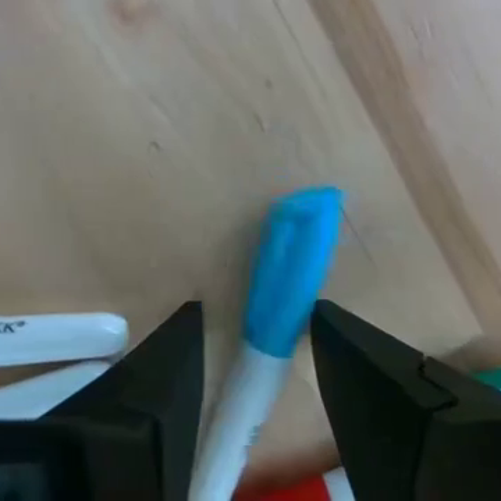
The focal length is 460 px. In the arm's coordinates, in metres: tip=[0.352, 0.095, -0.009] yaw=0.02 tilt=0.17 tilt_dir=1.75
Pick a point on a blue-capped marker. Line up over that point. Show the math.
Blue-capped marker: at (285, 285)
Where the gripper would land: (268, 325)
Offset right in the image ≈ 0.003 m
Offset up in the image ≈ 0.012 m
Image right, in the arm's axes = (cos(yaw), sin(yaw)) = (cos(0.02), sin(0.02)) = (1.000, 0.020)
Image up, in the arm's axes = (-sin(yaw), cos(yaw)) = (-0.020, 1.000)
Move = offset right × image right + offset up × image up = 0.003 × (1.000, 0.020) + 0.012 × (-0.020, 1.000) = (0.003, 0.012) m
New position = tip + move = (0.352, 0.095) + (0.003, 0.012) = (0.355, 0.107) m
Length of the move = √(0.003² + 0.012²) = 0.012 m
Lined up already (within 0.02 m)? 0.012 < 0.02, so yes
